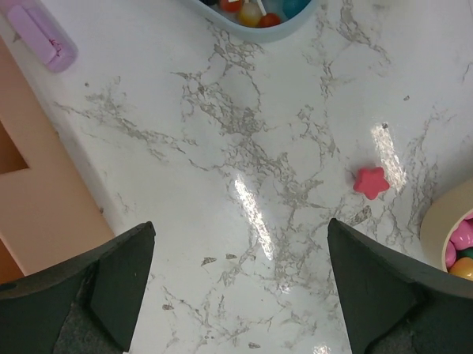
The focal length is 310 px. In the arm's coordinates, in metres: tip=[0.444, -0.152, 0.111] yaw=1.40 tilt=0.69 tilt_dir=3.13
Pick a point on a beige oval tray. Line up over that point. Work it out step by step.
Beige oval tray: pixel (466, 197)
Going straight down, the gripper lands at: (258, 190)
Offset right in the picture ≈ 0.138 m
Offset up in the picture ≈ 0.002 m
Picture right, in the arm's axes = (cos(yaw), sin(yaw)) = (cos(1.40), sin(1.40)) = (0.170, 0.985)
Picture up, in the arm's axes = (-sin(yaw), cos(yaw)) = (-0.985, 0.170)
Move = offset right * picture right + offset up * picture up = 0.138 * (0.170, 0.985) + 0.002 * (-0.985, 0.170) = (0.021, 0.136) m
New position = tip + move = (0.444, -0.152) + (0.021, 0.136) = (0.465, -0.016) m
Distance to move = sqrt(0.021^2 + 0.136^2) = 0.138 m
Already lined up (within 0.02 m)? 0.138 >= 0.02, so no
